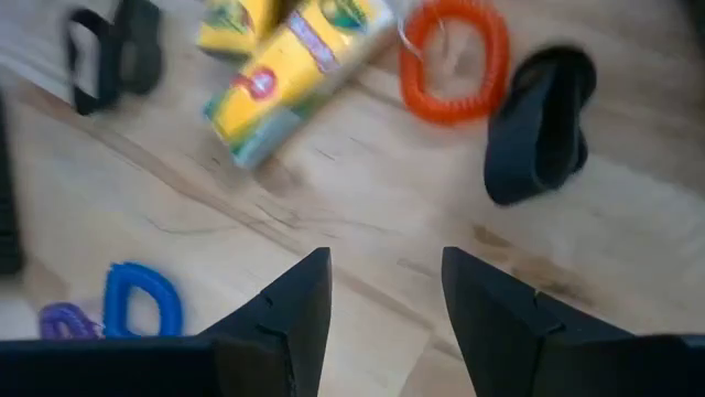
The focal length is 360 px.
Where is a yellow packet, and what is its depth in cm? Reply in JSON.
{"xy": [284, 83], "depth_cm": 15.6}
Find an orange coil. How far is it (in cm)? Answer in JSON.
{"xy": [444, 111], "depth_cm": 14.9}
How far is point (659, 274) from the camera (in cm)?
12.7
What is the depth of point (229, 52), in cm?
17.6
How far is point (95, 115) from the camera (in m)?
0.218
